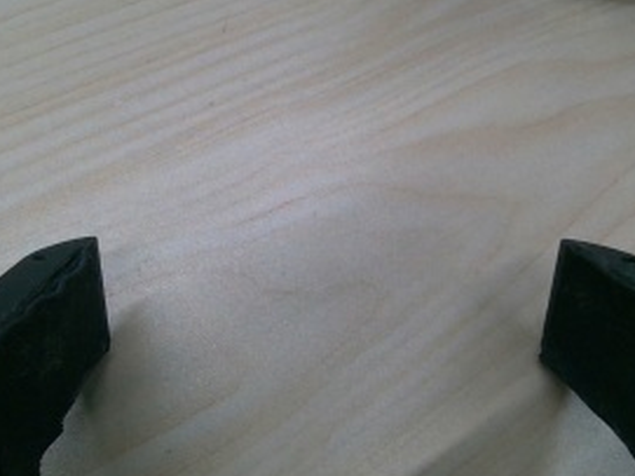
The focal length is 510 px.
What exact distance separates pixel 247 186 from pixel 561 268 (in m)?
0.067

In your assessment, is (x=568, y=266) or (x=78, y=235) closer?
(x=568, y=266)

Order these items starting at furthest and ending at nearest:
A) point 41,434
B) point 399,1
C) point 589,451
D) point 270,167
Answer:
point 399,1 → point 270,167 → point 589,451 → point 41,434

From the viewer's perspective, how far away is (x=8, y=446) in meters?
0.062

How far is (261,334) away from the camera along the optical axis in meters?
0.103

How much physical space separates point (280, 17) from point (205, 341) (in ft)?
0.311

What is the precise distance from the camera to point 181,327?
10.3cm

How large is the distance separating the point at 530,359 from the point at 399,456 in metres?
0.033

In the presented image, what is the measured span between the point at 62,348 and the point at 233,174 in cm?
5.9

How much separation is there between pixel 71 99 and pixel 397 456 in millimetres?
114

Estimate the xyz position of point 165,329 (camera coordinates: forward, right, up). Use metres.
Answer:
(0.102, -0.031, -0.019)

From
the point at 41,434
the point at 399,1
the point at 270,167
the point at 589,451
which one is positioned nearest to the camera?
the point at 41,434

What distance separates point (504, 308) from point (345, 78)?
0.231 ft

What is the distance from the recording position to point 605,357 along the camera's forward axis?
0.256 feet

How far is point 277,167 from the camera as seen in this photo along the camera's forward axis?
122mm

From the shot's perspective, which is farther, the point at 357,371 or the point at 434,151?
the point at 434,151

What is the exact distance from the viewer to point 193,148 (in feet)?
0.401

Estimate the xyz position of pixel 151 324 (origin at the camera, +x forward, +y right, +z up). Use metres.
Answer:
(0.102, -0.034, -0.018)

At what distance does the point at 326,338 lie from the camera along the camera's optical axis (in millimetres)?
104

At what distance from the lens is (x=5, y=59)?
132 millimetres

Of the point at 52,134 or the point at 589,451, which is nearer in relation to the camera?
the point at 589,451

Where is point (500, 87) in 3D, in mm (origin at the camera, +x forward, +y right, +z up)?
(137, 48, 39)

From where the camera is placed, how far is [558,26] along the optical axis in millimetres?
149
